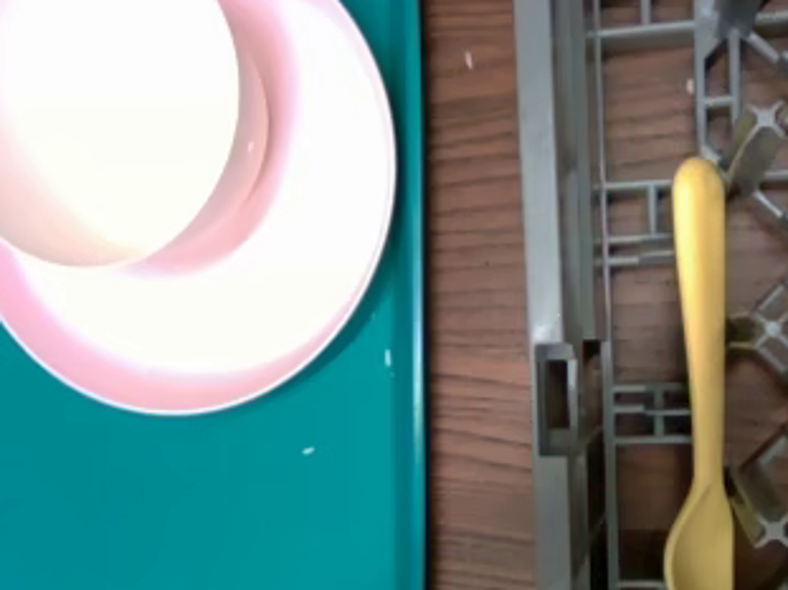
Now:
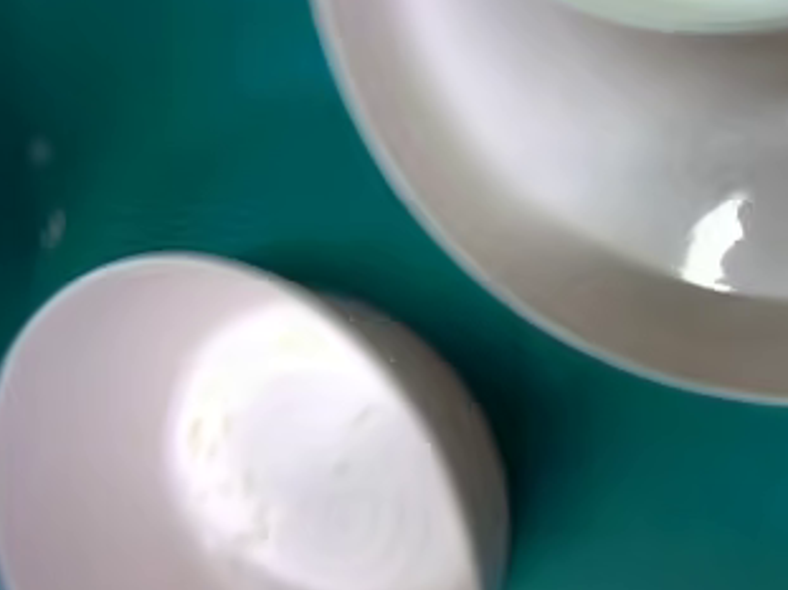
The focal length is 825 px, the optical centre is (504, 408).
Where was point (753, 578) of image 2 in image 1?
[234, 517]
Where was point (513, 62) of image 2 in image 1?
[72, 277]
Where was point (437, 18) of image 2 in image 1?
[32, 261]
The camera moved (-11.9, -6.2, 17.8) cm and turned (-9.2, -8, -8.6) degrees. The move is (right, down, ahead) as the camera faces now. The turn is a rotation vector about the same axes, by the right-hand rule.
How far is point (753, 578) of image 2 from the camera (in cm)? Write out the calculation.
Match in image 1: (234, 517)
Lens distortion: small
Without the rotation = (234, 517) rotated by (9.2, 8, 8.6) degrees = (355, 351)
Shift in x = 355 - 753 = -398 px
Pixels from centre = 355 - 504 = -149 px
Depth = (focal length * move right - pixels from centre * move ahead) / shift = (825 * (-11.9) - (-149) * 17.8) / (-398) = (-9817.5 - (-2652.2)) / (-398) = -7165.3 / (-398) = 18.0 cm
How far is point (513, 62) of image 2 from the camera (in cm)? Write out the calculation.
Match in image 1: (72, 277)
Lens distortion: small
Without the rotation = (72, 277) rotated by (9.2, 8, 8.6) degrees = (227, 94)
Shift in x = 227 - 513 = -286 px
Pixels from centre = 227 - 504 = -277 px
Depth = (focal length * move right - pixels from centre * move ahead) / shift = (825 * (-11.9) - (-277) * 17.8) / (-286) = (-9817.5 - (-4930.6)) / (-286) = -4886.9 / (-286) = 17.1 cm
